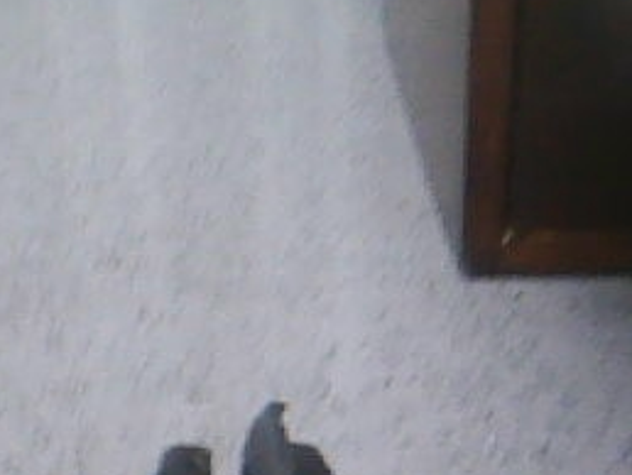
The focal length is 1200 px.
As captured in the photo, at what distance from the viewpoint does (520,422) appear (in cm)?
28.7

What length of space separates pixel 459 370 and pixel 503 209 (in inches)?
2.30

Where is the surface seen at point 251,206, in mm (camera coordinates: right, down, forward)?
(-22, -10, 400)

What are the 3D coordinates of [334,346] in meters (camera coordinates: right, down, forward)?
(0.005, 0.029, 0.318)

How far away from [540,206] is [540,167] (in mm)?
12

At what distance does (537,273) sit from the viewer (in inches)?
13.79

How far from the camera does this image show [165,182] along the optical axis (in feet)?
1.381

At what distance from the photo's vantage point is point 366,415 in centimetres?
28.9

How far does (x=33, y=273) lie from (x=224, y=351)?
7.7cm

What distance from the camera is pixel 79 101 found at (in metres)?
0.501

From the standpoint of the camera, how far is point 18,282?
0.354 metres

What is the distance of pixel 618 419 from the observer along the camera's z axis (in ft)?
0.944

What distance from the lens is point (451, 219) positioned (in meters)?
0.366

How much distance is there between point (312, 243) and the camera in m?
0.375

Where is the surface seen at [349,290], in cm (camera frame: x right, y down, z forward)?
(0.9, 1.5, 34.6)

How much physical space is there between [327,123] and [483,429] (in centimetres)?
21.1
